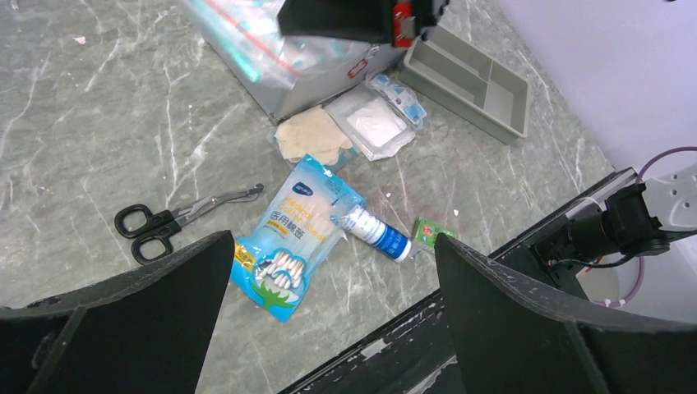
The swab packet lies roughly 22.9 centimetres from the fingertips.
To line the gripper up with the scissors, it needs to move 17.7 centimetres to the left.
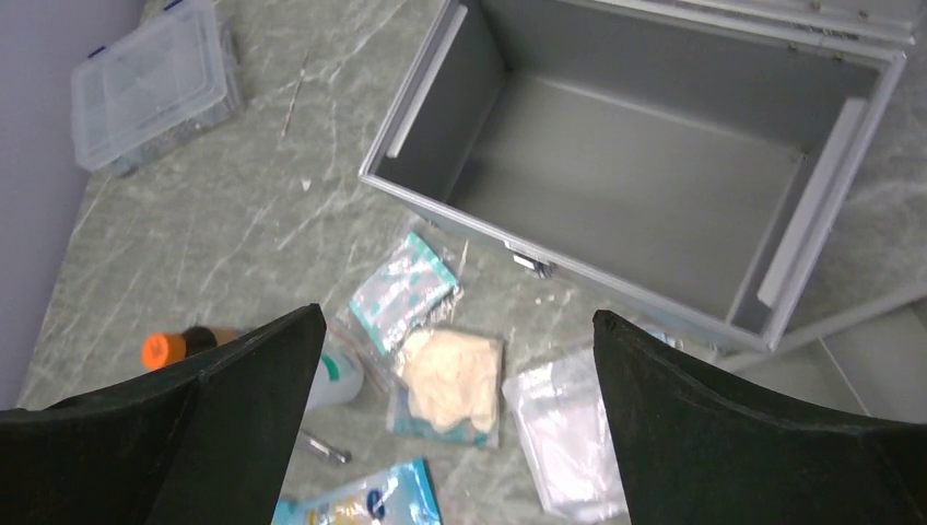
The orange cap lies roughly 31.4 centimetres from the fingertips.
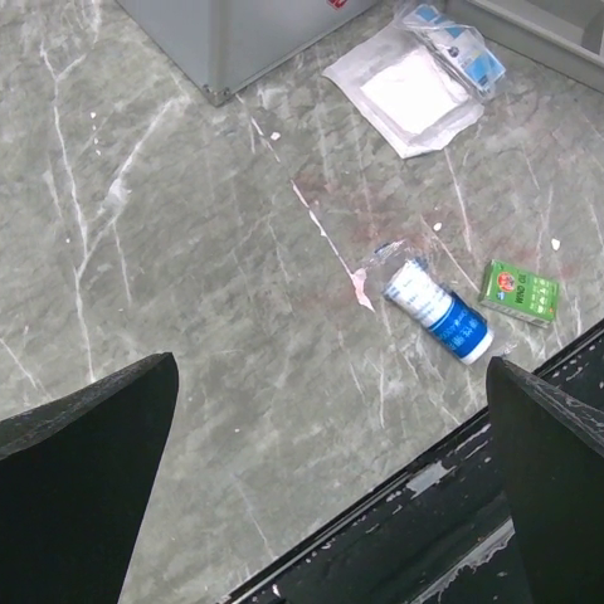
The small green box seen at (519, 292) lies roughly 29.0 centimetres from the fingertips.
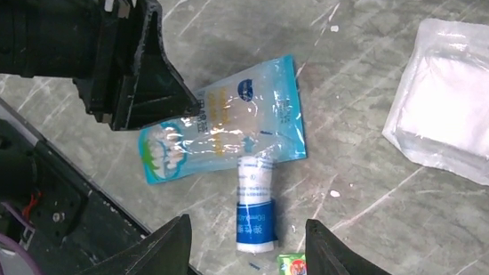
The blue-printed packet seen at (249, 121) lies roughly 21.0 centimetres from the fingertips.
